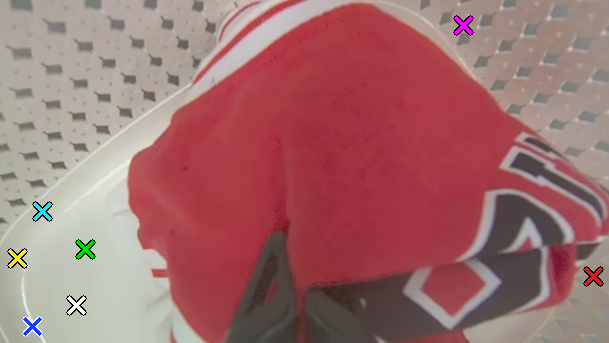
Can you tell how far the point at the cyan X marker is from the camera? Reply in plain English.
The distance from the camera to the point at the cyan X marker comes out to 0.222 m.
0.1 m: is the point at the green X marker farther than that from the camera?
Yes
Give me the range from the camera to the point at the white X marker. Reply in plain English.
Looking through the camera, the point at the white X marker is about 0.226 m away.
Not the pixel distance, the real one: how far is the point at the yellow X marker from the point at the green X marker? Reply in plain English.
A string stretched from the point at the yellow X marker to the point at the green X marker would measure 0.030 m.
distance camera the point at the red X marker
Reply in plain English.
The point at the red X marker sits 0.198 m from the camera.
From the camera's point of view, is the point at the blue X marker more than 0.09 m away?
Yes
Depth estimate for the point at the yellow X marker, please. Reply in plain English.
In camera coordinates, the point at the yellow X marker has a depth of 0.216 m.
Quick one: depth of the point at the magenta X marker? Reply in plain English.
The z-distance from the camera to the point at the magenta X marker is 0.203 m.
